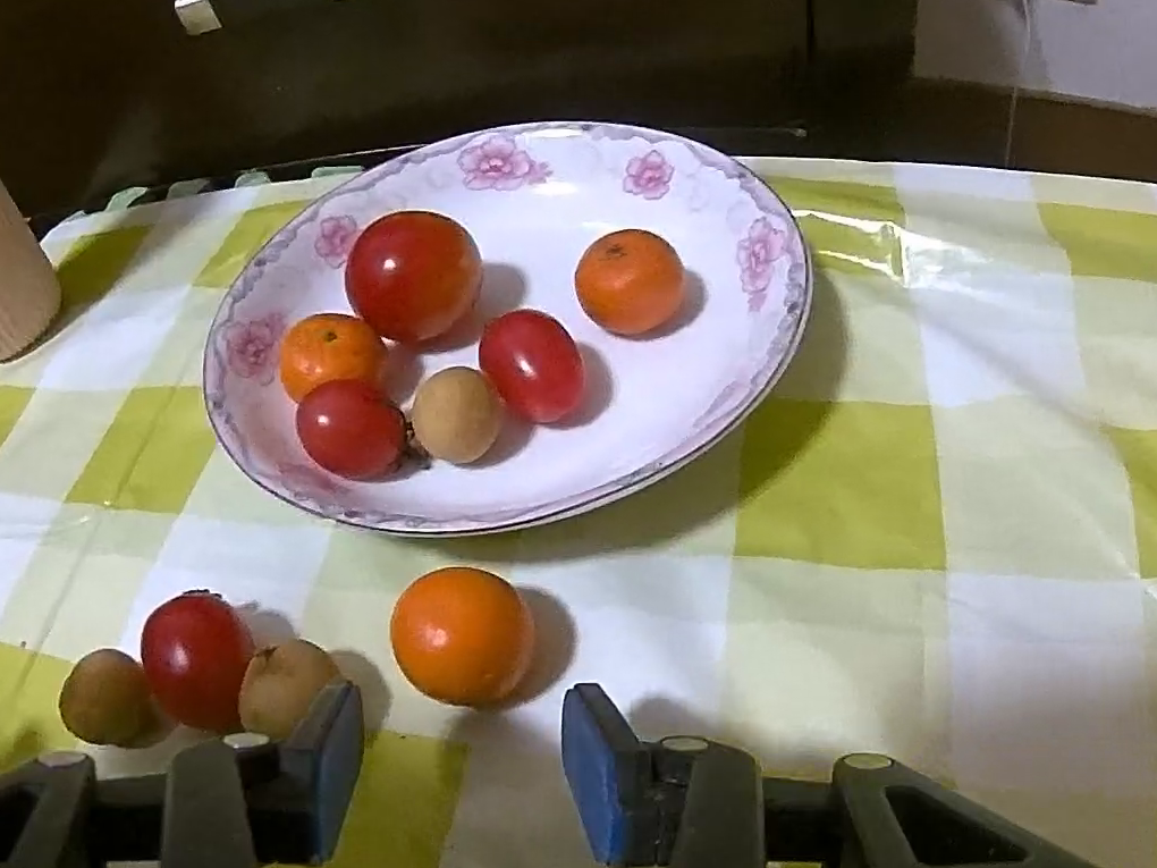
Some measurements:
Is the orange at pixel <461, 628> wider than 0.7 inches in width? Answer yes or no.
Yes
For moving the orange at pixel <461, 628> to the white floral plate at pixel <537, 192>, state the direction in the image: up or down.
Up
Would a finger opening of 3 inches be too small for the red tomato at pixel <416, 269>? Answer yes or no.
No
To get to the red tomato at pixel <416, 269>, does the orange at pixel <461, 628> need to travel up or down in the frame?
Up
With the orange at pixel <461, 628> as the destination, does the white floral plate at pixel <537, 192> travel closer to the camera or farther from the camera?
Closer
